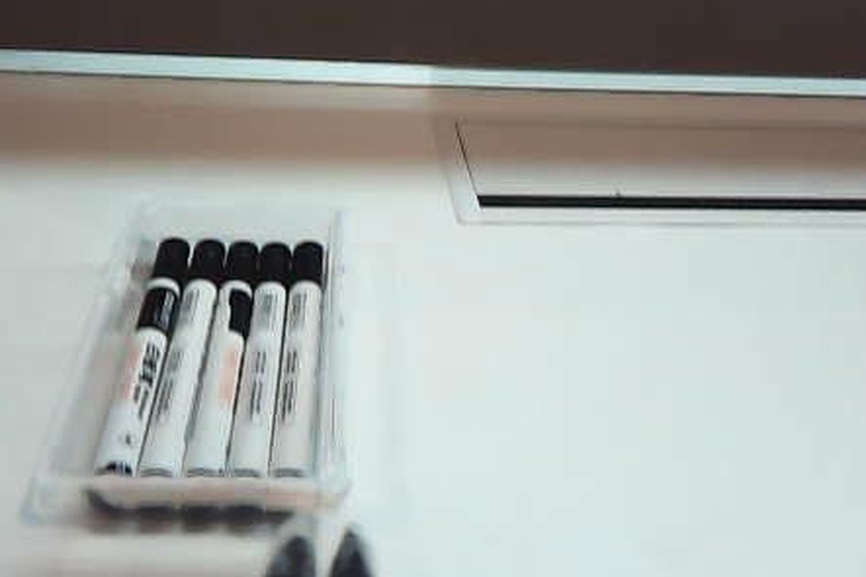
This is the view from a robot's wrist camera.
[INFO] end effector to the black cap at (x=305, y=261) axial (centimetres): 29.3
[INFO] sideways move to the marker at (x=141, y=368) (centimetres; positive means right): -10.0
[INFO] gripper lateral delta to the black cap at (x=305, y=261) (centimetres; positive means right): -4.2
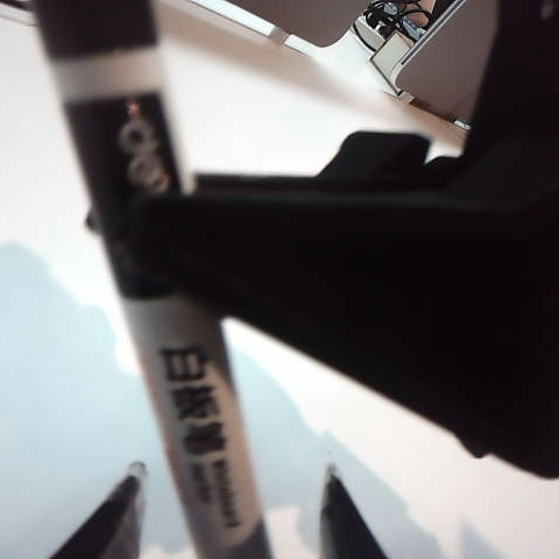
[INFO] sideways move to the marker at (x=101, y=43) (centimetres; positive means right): -1.2
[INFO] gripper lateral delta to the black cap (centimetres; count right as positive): -1.5
